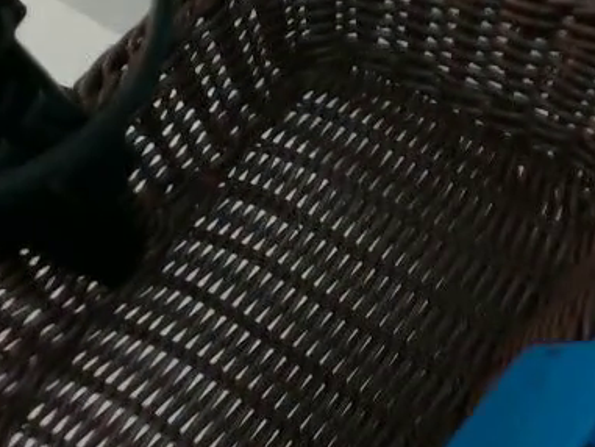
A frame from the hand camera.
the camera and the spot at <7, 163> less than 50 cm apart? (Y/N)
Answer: Y
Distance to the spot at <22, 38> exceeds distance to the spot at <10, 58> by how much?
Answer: Approximately 47.4 cm
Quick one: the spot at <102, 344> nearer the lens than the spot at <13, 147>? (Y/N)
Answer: N
